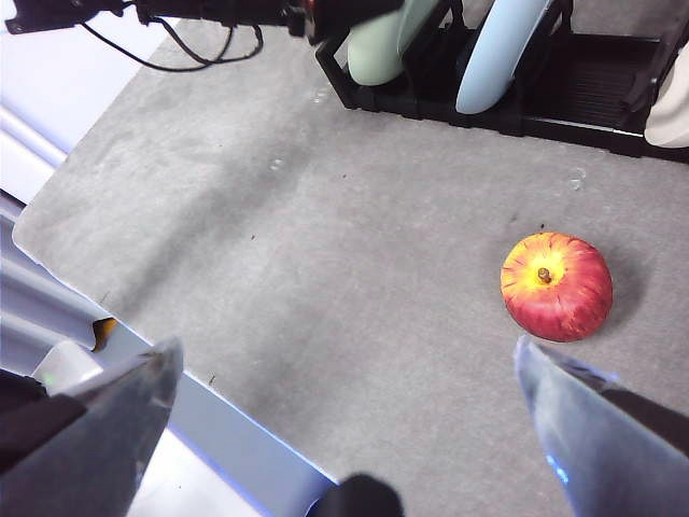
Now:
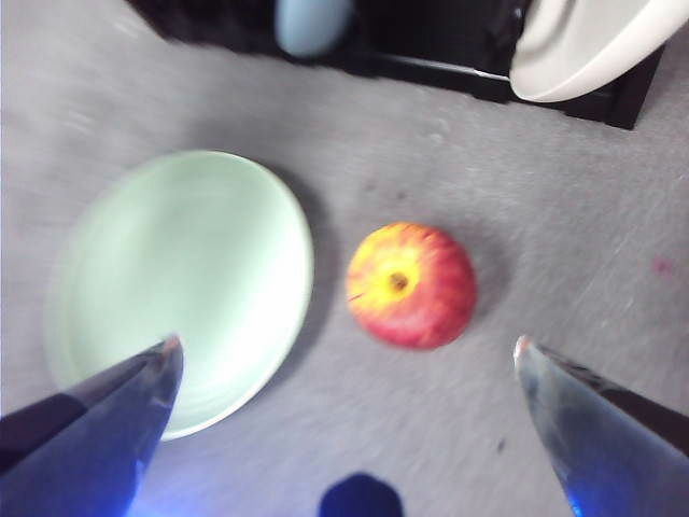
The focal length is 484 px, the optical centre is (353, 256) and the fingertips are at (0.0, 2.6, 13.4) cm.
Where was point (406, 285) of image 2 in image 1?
[552, 278]
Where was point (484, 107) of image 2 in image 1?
[619, 160]
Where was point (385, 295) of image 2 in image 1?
[534, 284]
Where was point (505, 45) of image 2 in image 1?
[640, 110]
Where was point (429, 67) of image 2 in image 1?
[572, 126]
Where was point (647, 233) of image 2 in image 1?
out of view
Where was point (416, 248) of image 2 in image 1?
[562, 249]
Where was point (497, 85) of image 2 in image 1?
[633, 140]
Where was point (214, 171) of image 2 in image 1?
[383, 201]
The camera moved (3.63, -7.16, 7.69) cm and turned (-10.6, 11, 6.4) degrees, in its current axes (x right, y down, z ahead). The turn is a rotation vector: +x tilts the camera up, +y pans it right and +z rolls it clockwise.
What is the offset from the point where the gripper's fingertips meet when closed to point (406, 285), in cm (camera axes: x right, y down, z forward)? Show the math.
Same point in image 1: (552, 278)
Lens distortion: small
With the camera's turn undone = (552, 278) rotated by (10.6, -11, -6.4) degrees = (448, 173)
Shift in y = 173 − 285 = -112 px
Pixels from centre = 173 − 256 = -83 px
Depth = (focal length × move down − pixels from centre × move ahead) / shift = (484 × (-7.16) − (-83) × 7.69) / (-112) = (-3465.44 − (-638.27)) / (-112) = -2827.17 / (-112) = 25.2 cm
Right of the camera = (x − centre x) × depth / focal length = (406 − 353) × 25.2 / 484 = 2.8 cm
Down from the camera = (y − centre y) × depth / focal length = (285 − 256) × 25.2 / 484 = 1.5 cm
From the fingertips = (right, down, depth) − fingertips = (2.8, 1.5, 25.2) − (0.0, 2.6, 13.4) = (2.8, -1.1, 11.8) cm
Between the fingers? no
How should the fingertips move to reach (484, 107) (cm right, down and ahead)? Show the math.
Same point in image 1: (619, 160)
Lens distortion: small
With the camera's turn undone = (619, 160) rotated by (10.6, -11, -6.4) degrees = (503, 50)
Shift in y = 50 − 107 = -57 px
Pixels from centre = 50 − 256 = -206 px
Depth = (focal length × move down − pixels from centre × move ahead) / shift = (484 × (-7.16) − (-206) × 7.69) / (-57) = (-3465.44 − (-1584.14)) / (-57) = -1881.3 / (-57) = 33.0 cm
Right of the camera = (x − centre x) × depth / focal length = (484 − 353) × 33.0 / 484 = 8.9 cm
Down from the camera = (y − centre y) × depth / focal length = (107 − 256) × 33.0 / 484 = -10.2 cm
From the fingertips = (right, down, depth) − fingertips = (8.9, -10.2, 33.0) − (0.0, 2.6, 13.4) = (8.9, -12.8, 19.6) cm
Between the fingers? no
